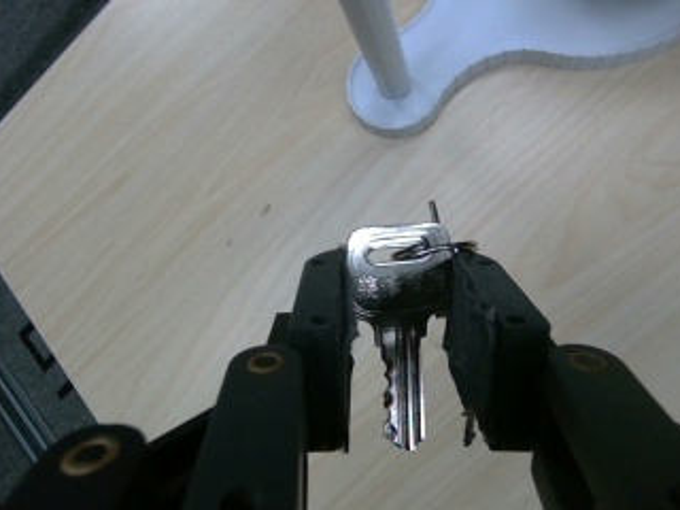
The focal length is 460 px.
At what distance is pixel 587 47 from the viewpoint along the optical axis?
24.8cm

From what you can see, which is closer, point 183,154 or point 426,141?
point 426,141

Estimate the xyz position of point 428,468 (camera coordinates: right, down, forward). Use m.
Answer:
(0.051, 0.124, 0.265)

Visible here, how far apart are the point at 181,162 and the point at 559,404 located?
0.305 m

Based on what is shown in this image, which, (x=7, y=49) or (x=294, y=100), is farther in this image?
(x=7, y=49)

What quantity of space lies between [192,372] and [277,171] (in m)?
0.144

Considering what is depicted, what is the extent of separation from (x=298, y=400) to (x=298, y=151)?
0.828 ft

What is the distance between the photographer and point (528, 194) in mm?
261

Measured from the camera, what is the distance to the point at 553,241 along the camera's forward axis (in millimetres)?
256

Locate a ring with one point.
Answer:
(466, 247)

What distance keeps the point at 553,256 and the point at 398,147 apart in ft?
0.366

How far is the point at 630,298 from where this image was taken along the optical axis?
24.4 centimetres

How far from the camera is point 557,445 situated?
6.5 centimetres

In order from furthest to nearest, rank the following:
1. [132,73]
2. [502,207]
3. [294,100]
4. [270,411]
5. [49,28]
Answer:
[49,28]
[132,73]
[294,100]
[502,207]
[270,411]

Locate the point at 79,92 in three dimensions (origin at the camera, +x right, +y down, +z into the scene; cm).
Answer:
(-19.1, -12.0, 34.7)

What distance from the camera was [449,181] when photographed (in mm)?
273

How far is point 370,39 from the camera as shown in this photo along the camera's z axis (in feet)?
0.686

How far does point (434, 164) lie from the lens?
10.88 inches
